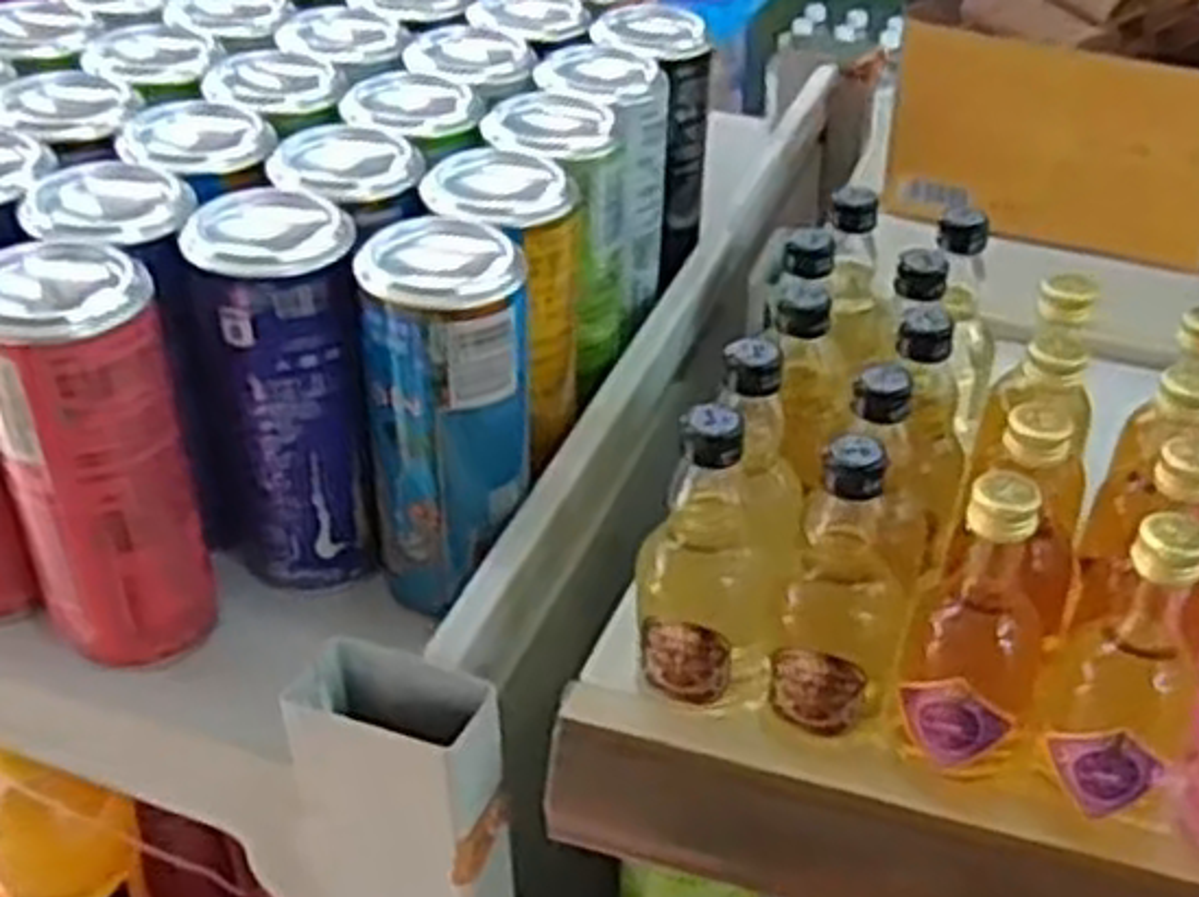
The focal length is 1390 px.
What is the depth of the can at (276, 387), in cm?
50.6
